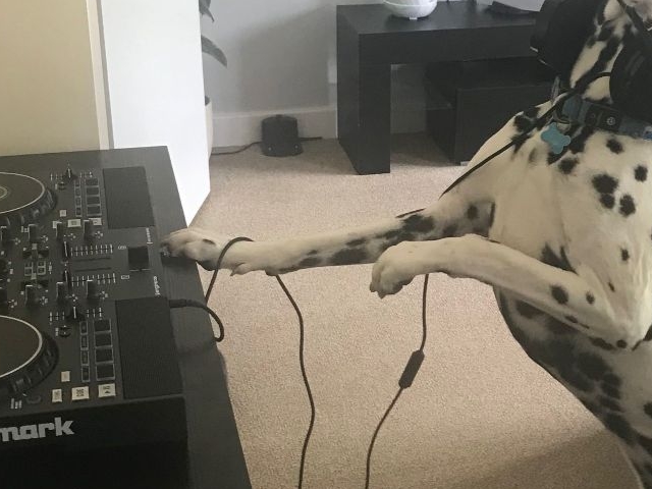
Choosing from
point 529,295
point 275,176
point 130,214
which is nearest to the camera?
point 529,295

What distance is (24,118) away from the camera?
2279mm

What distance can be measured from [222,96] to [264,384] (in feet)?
5.63

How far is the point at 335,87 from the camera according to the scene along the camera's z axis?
13.9 ft

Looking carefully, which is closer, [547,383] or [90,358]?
[90,358]

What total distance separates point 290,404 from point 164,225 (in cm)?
83

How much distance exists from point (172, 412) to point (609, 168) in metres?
0.59

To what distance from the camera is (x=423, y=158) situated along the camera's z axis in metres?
4.06

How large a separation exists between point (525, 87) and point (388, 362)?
1.47m

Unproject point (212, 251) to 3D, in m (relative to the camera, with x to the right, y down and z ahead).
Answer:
(-0.16, 0.01, 1.56)

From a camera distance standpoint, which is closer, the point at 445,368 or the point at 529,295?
the point at 529,295

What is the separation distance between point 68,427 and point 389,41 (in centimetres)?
263

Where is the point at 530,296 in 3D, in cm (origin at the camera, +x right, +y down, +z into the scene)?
(23, 6, 127)

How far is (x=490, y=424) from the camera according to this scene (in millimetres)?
2539

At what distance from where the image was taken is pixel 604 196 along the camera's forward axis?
128 cm

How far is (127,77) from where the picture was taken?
271cm

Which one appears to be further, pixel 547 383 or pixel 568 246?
pixel 547 383

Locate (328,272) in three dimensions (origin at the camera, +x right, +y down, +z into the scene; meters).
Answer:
(0.01, 0.08, 3.21)

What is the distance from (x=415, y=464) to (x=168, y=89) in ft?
4.09

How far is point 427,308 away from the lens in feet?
9.96

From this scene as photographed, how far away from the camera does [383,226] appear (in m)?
1.48

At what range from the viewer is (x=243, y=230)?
3444 mm

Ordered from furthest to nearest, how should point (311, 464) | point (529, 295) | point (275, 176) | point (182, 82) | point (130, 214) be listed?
point (275, 176), point (182, 82), point (311, 464), point (130, 214), point (529, 295)
